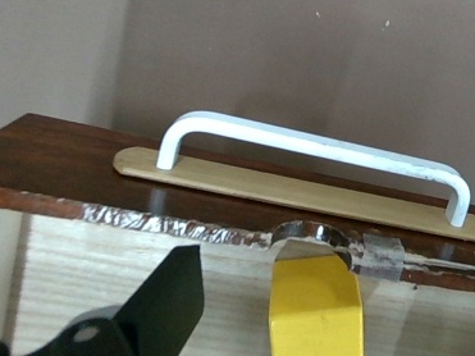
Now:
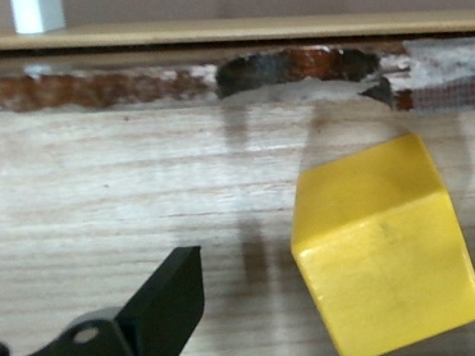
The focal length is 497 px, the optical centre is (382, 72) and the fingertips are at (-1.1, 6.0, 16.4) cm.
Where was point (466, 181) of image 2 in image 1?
[373, 288]
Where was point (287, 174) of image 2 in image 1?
[267, 259]
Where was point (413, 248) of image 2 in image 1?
[335, 333]
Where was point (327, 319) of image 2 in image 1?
out of view
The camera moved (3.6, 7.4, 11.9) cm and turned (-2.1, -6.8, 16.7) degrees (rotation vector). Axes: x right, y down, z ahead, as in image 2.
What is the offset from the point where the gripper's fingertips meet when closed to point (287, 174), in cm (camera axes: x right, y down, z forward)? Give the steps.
In image 1: (267, 259)
Lens distortion: small
With the camera's turn undone = (267, 259) rotated by (2.1, 6.8, -16.7) degrees = (382, 252)
Shift in x = 382 - 287 = 95 px
Pixels from centre = 382 - 382 = 0 px
Depth = (focal length * move right - pixels from centre * move ahead) / shift = (497 * 3.6 - 0 * 11.9) / 95 = (1789.2 - 0) / 95 = 1789.2 / 95 = 18.8 cm
Right of the camera = (x - centre x) * depth / focal length = (287 - 382) * 18.8 / 497 = -3.6 cm
Down from the camera = (y - centre y) * depth / focal length = (174 - 72) * 18.8 / 497 = 3.9 cm
From the fingertips = (right, down, depth) - fingertips = (-3.6, 3.9, 18.8) - (-1.1, 6.0, 16.4) = (-2.5, -2.1, 2.4) cm
Between the fingers? no
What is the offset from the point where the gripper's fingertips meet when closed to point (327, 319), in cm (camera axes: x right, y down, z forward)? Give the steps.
In image 1: out of view, so can't triangulate
Depth ~ 14.9 cm
Right of the camera = (x - centre x) * depth / focal length = (327 - 382) * 14.9 / 497 = -1.6 cm
Down from the camera = (y - centre y) * depth / focal length = (319 - 72) * 14.9 / 497 = 7.4 cm
From the fingertips = (right, down, depth) - fingertips = (-1.6, 7.4, 14.9) - (-1.1, 6.0, 16.4) = (-0.5, 1.4, -1.5) cm
Between the fingers? maybe
